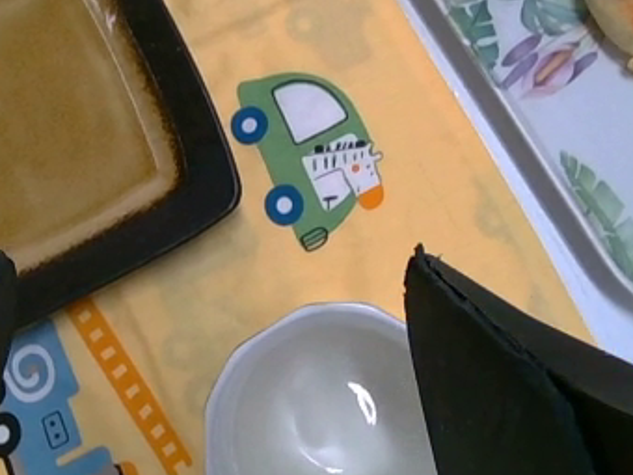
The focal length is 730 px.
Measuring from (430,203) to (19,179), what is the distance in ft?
0.638

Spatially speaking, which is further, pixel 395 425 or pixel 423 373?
pixel 395 425

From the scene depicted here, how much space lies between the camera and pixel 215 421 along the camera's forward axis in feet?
0.718

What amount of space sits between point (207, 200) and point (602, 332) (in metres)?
0.181

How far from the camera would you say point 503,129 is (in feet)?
1.134

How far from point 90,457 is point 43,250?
9.5 cm

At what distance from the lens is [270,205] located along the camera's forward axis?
0.341 m

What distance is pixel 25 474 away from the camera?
1.057 ft

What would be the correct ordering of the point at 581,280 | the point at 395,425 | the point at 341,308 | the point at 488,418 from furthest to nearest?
the point at 581,280
the point at 395,425
the point at 341,308
the point at 488,418

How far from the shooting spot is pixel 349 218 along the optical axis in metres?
0.340

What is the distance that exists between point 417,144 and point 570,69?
7.9cm

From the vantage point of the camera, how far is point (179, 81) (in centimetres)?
32.7

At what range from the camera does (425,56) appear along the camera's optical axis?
1.156 ft

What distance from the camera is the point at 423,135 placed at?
0.346 metres

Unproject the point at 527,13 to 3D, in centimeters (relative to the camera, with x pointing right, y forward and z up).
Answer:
(10.0, 35.1, 10.7)

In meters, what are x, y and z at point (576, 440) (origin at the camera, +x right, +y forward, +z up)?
(0.027, 0.080, -0.021)

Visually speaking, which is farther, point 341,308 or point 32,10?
point 32,10

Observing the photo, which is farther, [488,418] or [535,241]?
[535,241]

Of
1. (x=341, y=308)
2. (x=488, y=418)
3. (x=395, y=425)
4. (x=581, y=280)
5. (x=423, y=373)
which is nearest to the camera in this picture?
(x=488, y=418)

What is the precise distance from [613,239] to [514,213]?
0.142 ft

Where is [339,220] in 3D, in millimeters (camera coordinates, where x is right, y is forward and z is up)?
(10, 340, 8)

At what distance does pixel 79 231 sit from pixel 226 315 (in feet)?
0.256

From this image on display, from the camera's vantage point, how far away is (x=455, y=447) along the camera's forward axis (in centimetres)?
12.0
